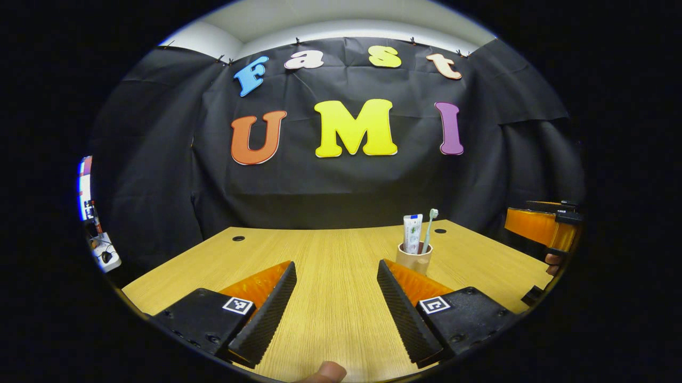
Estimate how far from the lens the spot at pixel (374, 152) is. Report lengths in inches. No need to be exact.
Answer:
Somewhere near 19 in.
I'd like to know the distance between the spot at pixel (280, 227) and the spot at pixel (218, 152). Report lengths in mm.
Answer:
It comes to 391 mm.
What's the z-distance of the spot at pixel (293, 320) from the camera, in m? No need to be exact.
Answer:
Around 0.16 m.
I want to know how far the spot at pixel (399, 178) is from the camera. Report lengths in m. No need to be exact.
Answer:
About 0.50 m from the camera.
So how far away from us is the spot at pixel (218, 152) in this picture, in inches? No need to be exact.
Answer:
It's roughly 19 in from the lens.
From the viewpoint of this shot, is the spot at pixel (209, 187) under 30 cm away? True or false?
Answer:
False.
